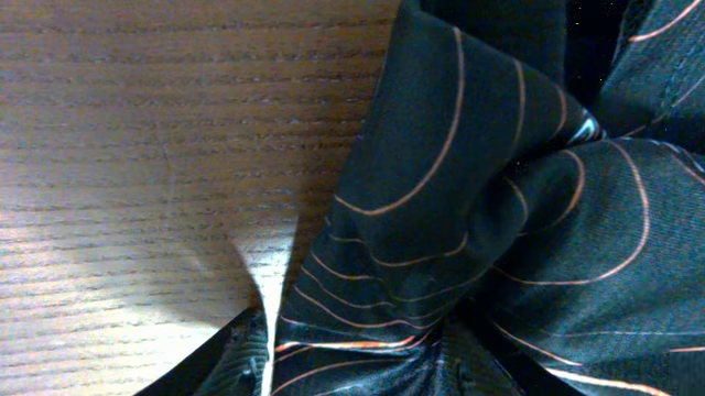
What's the lateral misalignment of the jersey at column 497, row 220 relative to the jaws?
Maybe 1.2 in right.
Depth of the jersey at column 497, row 220 from the viewer?
It's 2.9 in away.
